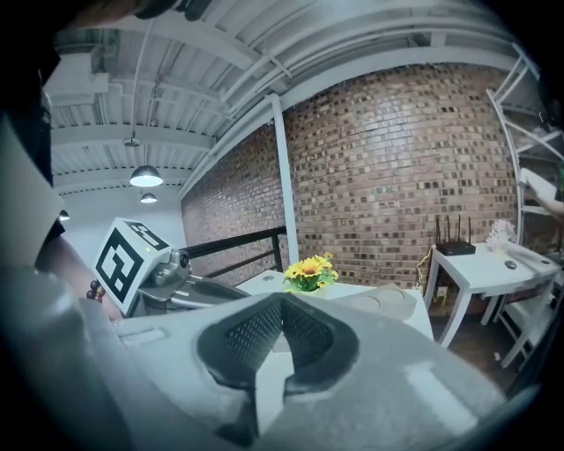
### quick q: the point at (269, 258) under 30 in from the cam? (Y/N)
N

### Distance from camera to the point at (249, 283) minus distance to the box at (393, 301): what is it? Give it in inches.
~16.0 in

